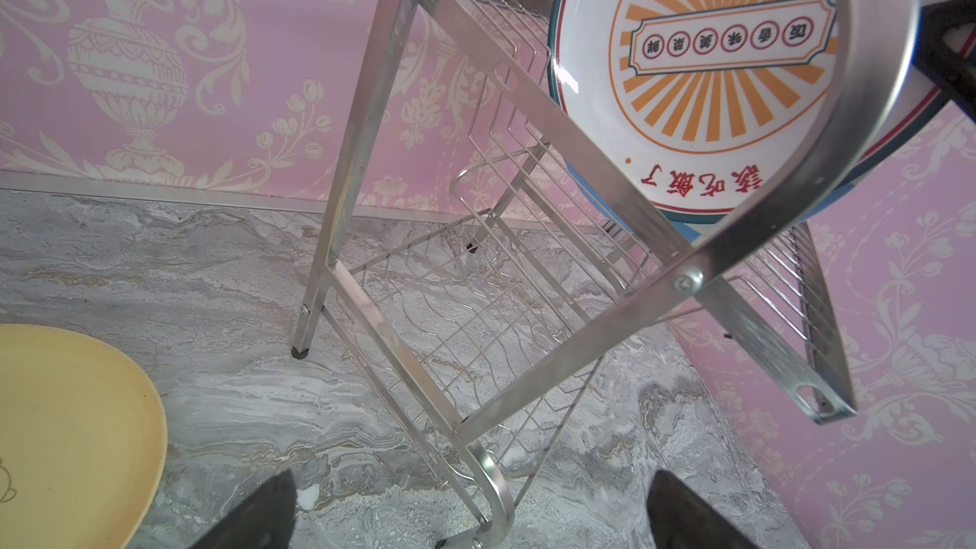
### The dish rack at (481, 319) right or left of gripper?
Right.

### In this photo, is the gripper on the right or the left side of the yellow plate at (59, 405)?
Right.

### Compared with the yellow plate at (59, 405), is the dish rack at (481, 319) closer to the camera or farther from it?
Farther.

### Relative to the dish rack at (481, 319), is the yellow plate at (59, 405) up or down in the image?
Down.

